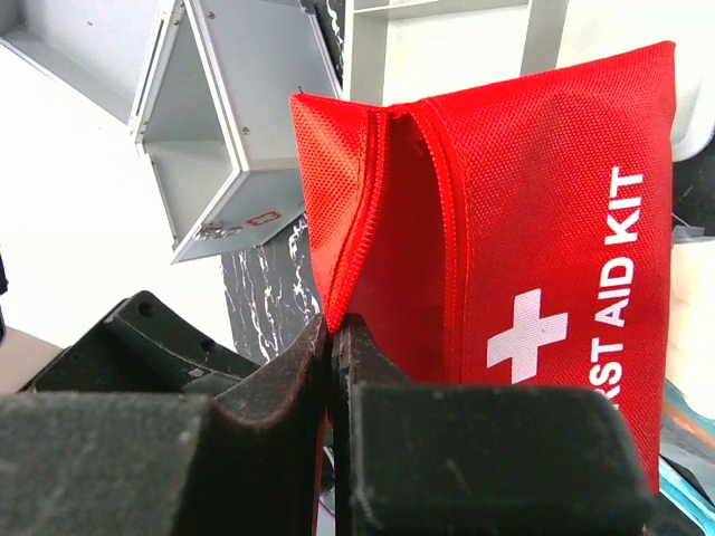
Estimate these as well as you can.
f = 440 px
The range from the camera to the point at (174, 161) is 53.3 cm.
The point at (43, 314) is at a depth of 59.5 cm.
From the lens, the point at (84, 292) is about 62.3 cm away.
